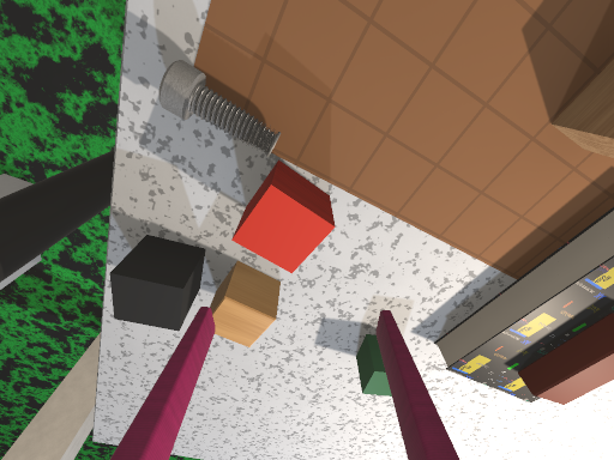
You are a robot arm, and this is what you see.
depth separation the bolt at pixel [210, 107] to the spot at pixel [62, 23] (m) = 0.639
the book at pixel [536, 313] range from camera (m) = 0.196
straight-line distance the block at pixel [286, 218] to the book at pixel [536, 313] (m) = 0.203
the block at pixel [286, 218] z-depth (m) = 0.138
camera-nearest of the cube at pixel [157, 283] and the spot at pixel [390, 452] = cube at pixel [157, 283]
